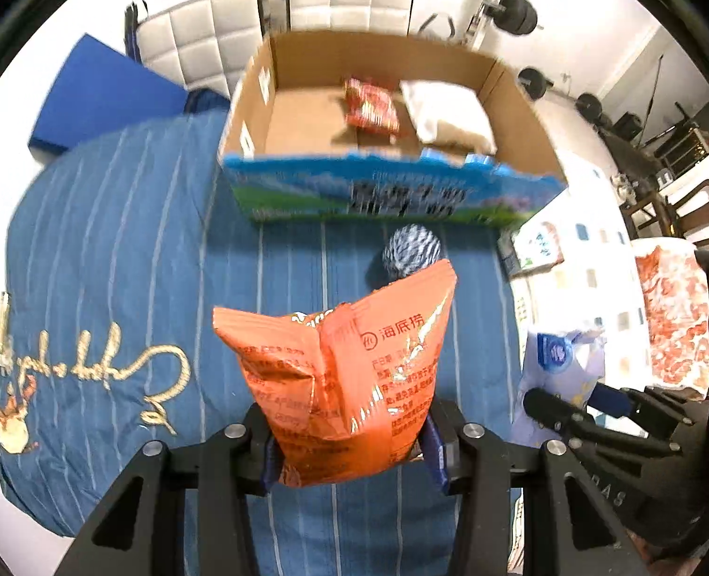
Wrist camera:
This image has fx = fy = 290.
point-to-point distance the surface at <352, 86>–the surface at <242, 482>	423 mm
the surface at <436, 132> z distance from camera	310 mm
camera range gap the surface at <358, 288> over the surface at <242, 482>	231 mm
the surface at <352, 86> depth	325 mm
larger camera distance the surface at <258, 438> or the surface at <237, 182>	The surface at <237, 182>
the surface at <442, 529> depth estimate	227 mm
